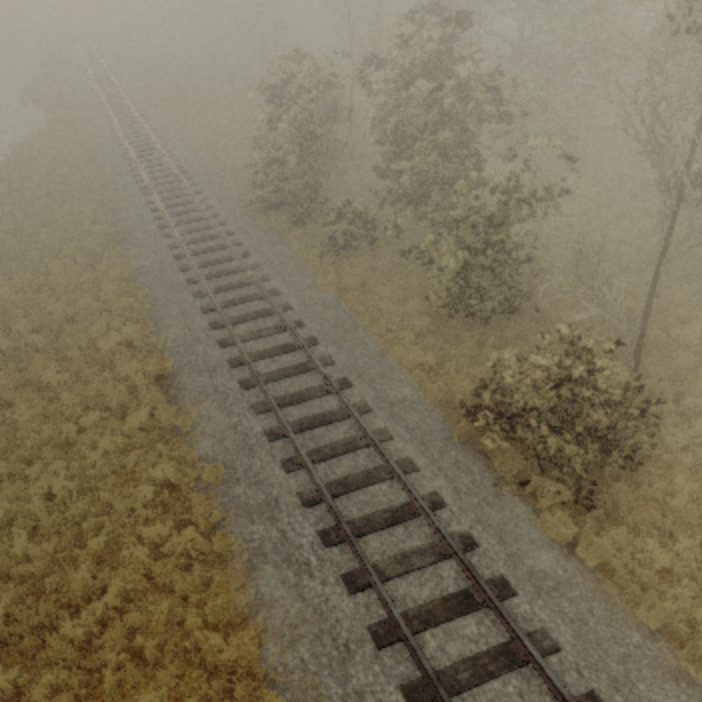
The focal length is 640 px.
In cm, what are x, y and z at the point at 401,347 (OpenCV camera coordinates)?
(120, -18, 1752)

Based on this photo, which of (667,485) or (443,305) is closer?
(667,485)

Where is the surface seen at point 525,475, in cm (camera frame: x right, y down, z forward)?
(336, 242, 1405)

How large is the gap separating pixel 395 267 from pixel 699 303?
8.40 metres

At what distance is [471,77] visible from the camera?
57.7 ft

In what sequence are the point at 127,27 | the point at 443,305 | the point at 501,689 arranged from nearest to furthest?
the point at 501,689
the point at 443,305
the point at 127,27

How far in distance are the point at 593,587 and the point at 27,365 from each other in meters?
14.7

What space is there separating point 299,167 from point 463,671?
18183 mm

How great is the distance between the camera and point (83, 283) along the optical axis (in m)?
21.2

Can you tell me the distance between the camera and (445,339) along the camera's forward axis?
18701 millimetres

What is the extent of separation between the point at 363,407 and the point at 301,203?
1131 cm

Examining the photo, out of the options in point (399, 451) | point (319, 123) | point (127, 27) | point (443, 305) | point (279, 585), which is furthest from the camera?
point (127, 27)

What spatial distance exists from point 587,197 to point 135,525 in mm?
20283

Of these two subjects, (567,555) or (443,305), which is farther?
(443,305)

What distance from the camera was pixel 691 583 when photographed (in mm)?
12298

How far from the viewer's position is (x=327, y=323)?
18.4m

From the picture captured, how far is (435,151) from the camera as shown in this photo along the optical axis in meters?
20.0

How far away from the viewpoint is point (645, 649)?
1107 cm

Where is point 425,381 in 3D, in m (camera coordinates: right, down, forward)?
(1.69, 0.67, 16.50)

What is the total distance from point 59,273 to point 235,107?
2355 centimetres

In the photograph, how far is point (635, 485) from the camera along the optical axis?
568 inches

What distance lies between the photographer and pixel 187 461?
1438 centimetres

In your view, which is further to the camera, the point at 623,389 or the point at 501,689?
the point at 623,389
